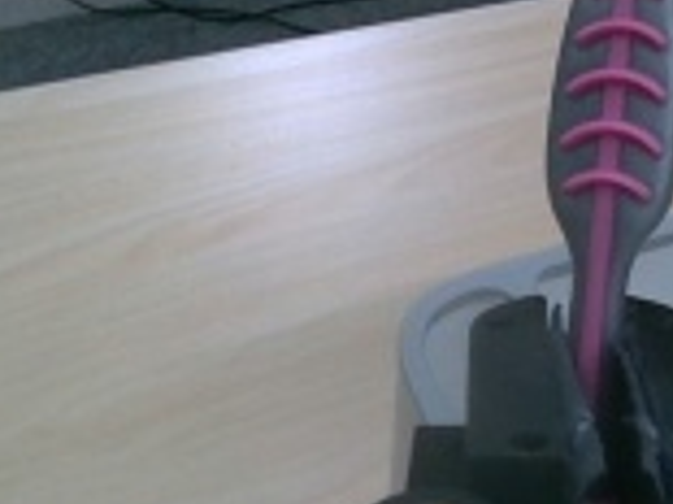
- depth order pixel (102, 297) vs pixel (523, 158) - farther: pixel (523, 158)
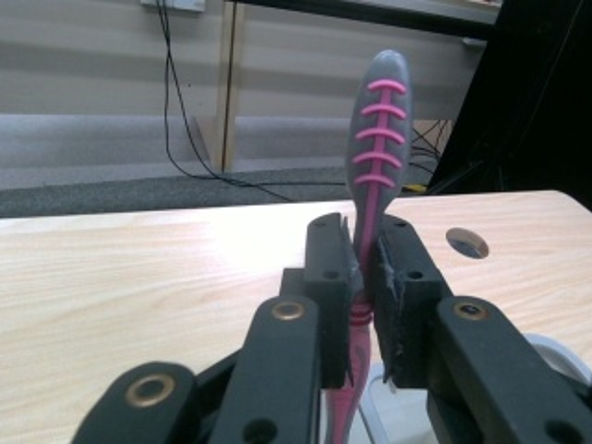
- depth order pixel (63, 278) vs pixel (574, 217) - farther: pixel (574, 217)
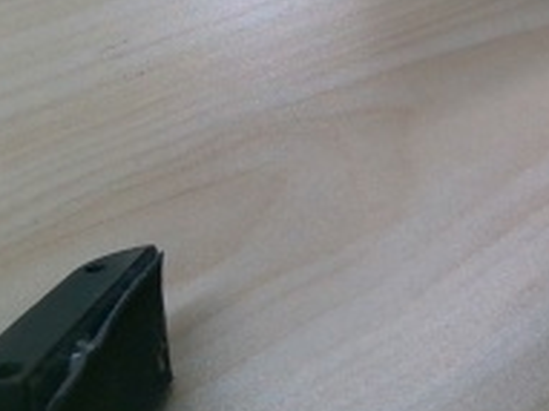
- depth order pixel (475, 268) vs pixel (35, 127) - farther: pixel (35, 127)
